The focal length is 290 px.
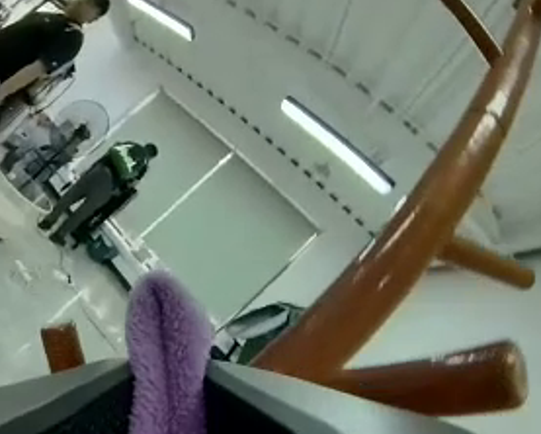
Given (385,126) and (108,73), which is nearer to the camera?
(385,126)

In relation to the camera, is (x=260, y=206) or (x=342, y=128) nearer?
(x=342, y=128)

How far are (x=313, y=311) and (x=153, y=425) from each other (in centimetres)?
9.6

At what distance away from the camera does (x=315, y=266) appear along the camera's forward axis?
12.701ft

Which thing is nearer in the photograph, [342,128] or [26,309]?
[26,309]

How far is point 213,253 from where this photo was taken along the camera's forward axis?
384.8 centimetres

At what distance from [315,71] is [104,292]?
2907mm

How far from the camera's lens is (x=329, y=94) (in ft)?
7.515

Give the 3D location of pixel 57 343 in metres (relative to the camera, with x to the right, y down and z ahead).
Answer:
(-0.097, 0.062, 0.108)

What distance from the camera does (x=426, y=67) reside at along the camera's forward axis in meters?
1.778

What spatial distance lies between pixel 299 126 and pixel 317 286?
6.401 feet

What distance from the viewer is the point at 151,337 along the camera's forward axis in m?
0.088

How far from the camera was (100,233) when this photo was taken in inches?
128.65

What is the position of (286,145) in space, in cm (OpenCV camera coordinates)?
(21.9, -91.0, 384.9)

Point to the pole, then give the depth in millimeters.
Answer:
(426, 235), 157 millimeters

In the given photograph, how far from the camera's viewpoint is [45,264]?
6.336 feet

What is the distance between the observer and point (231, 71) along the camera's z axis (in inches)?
131.56

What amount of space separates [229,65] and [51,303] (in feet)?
10.162

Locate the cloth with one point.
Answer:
[165,391]
